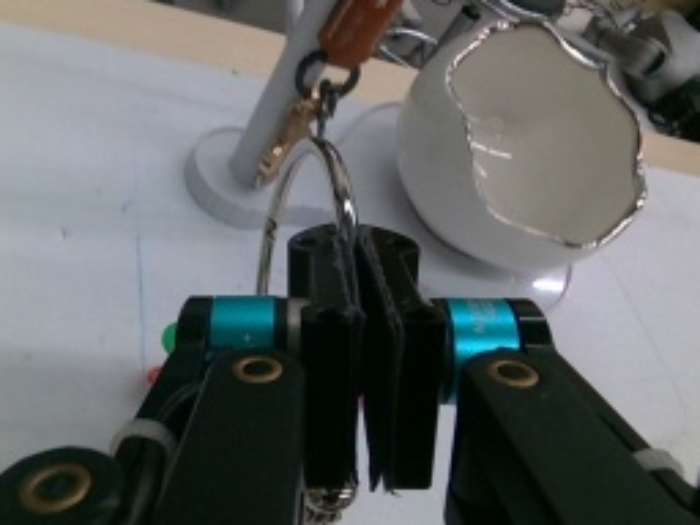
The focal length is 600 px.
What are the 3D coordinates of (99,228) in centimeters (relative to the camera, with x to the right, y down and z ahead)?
(-11.6, -1.6, 26.4)

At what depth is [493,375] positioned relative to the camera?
7.3 cm

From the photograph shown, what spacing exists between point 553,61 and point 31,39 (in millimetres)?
285

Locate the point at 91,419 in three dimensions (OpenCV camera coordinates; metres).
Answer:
(-0.099, 0.060, 0.220)

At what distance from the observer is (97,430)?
0.717 feet

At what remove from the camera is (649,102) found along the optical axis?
2.203 metres

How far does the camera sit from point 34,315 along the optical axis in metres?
0.229

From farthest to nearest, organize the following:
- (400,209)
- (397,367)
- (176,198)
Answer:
1. (400,209)
2. (176,198)
3. (397,367)

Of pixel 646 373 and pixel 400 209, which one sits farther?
pixel 646 373

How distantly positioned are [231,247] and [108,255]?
61 millimetres

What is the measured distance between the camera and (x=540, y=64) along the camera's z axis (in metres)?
0.336

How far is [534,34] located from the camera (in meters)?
0.319

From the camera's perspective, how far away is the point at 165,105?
325 millimetres

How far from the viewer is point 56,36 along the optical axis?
313 mm

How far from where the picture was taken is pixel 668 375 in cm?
40.6

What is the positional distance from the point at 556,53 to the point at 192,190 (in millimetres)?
207

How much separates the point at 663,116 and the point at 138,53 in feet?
7.409

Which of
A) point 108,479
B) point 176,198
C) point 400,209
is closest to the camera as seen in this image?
point 108,479

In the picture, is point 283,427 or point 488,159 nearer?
point 283,427

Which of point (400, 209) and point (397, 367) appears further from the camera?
point (400, 209)

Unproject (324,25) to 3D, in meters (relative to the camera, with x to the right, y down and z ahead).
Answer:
(-0.011, -0.092, 0.229)

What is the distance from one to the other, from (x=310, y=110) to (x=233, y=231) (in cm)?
7.7

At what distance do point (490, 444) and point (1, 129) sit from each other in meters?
0.282
